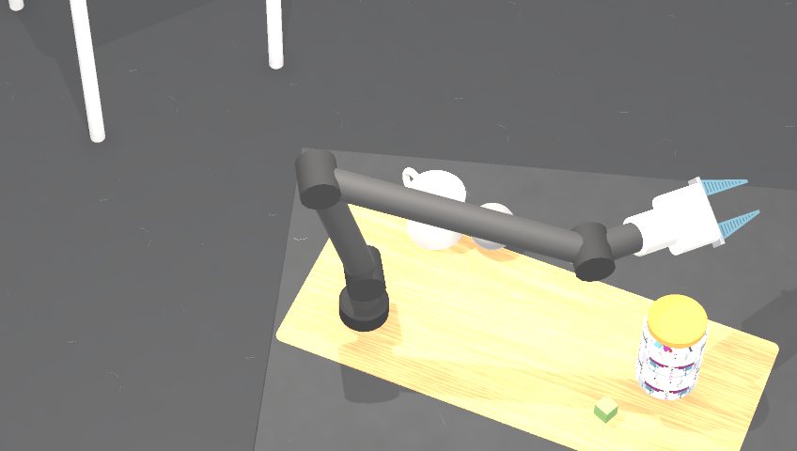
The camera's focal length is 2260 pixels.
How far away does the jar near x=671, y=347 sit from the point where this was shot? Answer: 2.96 m
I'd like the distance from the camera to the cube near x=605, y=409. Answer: 3.02 m
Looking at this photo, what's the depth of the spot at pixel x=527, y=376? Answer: 3.08 m
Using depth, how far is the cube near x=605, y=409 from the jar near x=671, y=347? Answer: 0.13 m
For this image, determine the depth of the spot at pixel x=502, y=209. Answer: 3.17 m
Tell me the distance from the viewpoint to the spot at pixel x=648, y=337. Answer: 2.97 m
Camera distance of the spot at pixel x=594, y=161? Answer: 4.26 m
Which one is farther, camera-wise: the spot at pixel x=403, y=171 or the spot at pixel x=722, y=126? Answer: the spot at pixel x=722, y=126
